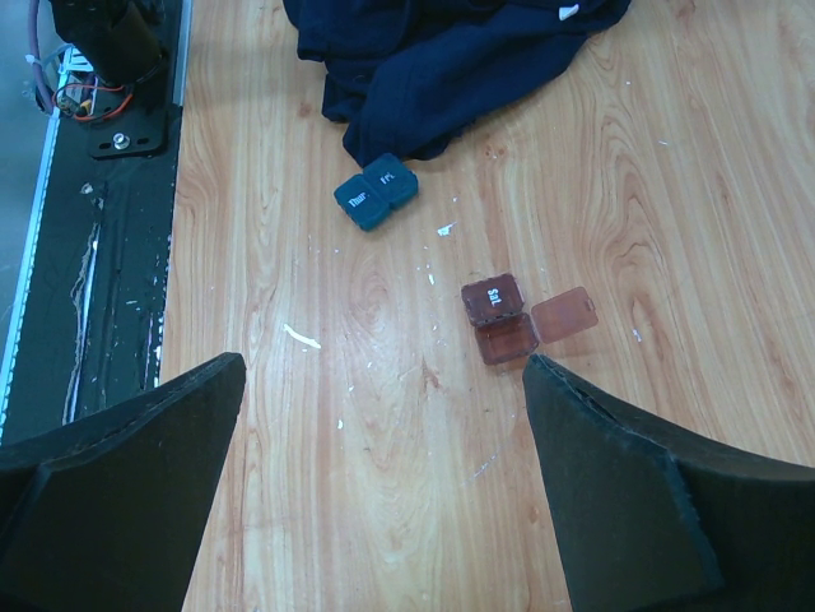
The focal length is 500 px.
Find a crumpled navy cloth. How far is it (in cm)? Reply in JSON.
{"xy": [439, 58], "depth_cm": 36.6}
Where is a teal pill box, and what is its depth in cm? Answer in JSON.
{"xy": [376, 191], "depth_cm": 37.9}
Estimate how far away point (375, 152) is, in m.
0.39
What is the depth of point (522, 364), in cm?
34.9
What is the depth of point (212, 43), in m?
0.48
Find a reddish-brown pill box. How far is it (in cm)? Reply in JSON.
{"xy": [506, 320], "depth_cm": 34.1}
